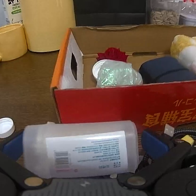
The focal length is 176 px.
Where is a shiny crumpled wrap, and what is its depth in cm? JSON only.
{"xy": [117, 76], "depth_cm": 19.8}
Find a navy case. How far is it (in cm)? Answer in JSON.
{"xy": [164, 71], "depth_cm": 23.9}
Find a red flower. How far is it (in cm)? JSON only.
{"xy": [112, 53], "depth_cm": 30.4}
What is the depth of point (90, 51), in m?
0.37
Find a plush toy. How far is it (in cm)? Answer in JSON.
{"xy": [195, 57], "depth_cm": 25.5}
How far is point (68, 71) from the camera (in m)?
0.21
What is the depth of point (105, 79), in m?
0.20
